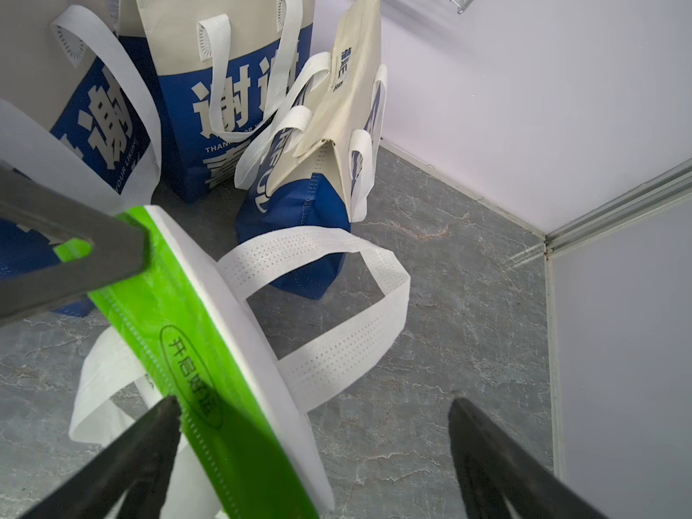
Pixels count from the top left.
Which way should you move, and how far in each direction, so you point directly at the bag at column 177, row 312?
Just 48 millimetres left and 25 millimetres up.

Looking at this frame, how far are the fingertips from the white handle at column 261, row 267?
The fingertips are 74 millimetres from the white handle at column 261, row 267.

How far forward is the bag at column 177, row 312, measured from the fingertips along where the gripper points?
Approx. 19 millimetres.

